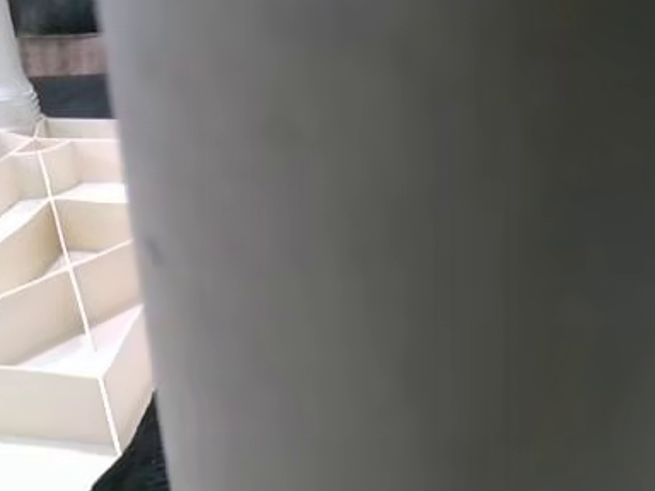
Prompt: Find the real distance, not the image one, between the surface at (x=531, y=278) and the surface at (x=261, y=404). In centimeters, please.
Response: Approximately 2.3 centimeters.

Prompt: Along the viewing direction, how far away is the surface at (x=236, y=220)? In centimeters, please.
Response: About 4.9 centimeters from the camera.

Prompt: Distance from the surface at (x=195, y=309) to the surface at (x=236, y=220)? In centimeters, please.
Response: Close to 0.9 centimeters.

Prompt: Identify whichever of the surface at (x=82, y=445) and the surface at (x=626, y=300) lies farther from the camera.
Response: the surface at (x=82, y=445)

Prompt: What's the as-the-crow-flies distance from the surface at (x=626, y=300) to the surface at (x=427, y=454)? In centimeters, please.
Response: roughly 1.8 centimeters

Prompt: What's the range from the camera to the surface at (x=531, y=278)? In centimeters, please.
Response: Roughly 4.6 centimeters.

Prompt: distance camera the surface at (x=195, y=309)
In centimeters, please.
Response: About 5.4 centimeters from the camera.

